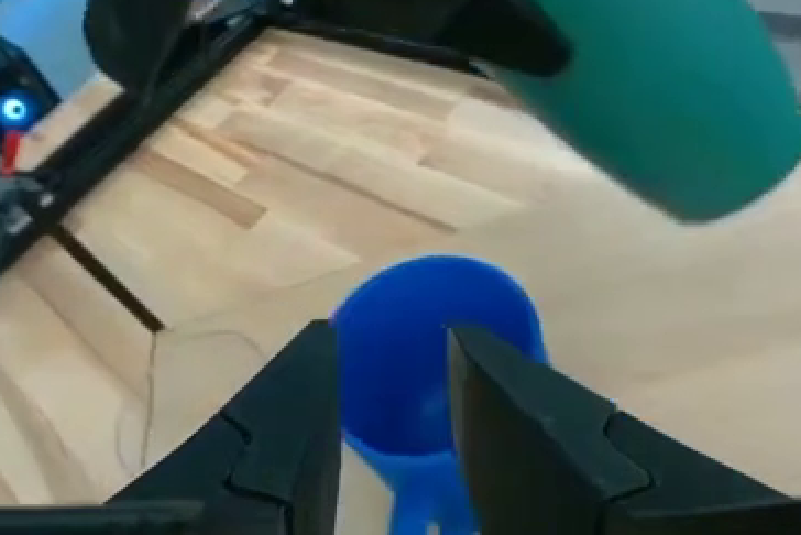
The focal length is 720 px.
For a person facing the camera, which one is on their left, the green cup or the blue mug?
the green cup
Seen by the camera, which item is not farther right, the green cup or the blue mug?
the blue mug
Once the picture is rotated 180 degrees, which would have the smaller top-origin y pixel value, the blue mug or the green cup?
the blue mug
